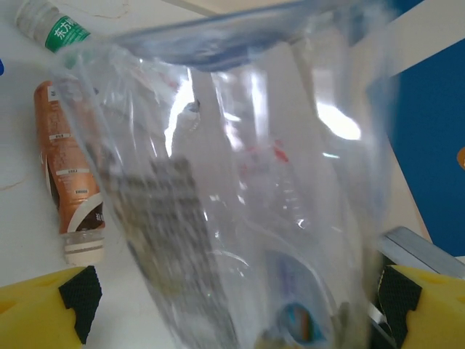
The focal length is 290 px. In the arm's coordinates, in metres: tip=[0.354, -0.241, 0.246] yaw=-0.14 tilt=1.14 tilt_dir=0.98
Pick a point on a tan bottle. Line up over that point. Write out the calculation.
Tan bottle: pixel (73, 188)
Where the gripper would land: (57, 313)
Gap right in the picture ≈ -0.023 m, ignoring height (the point only appears right of the landing spot because of the viewpoint)
Gap up in the picture ≈ 0.093 m
Picture right, in the arm's axes = (cos(yaw), sin(yaw)) = (cos(-0.14), sin(-0.14)) = (0.990, -0.140)
Picture up, in the arm's axes = (-sin(yaw), cos(yaw)) = (0.140, 0.990)
Move = gap right * picture right + gap up * picture up = -0.023 * (0.990, -0.140) + 0.093 * (0.140, 0.990) = (-0.010, 0.095) m
Goal = tip + move = (0.354, -0.241) + (-0.010, 0.095) = (0.344, -0.146) m
Length of the move = sqrt((-0.010)^2 + 0.095^2) = 0.096 m
Lined up to begin with (within 0.02 m)? 0.096 >= 0.02, so no
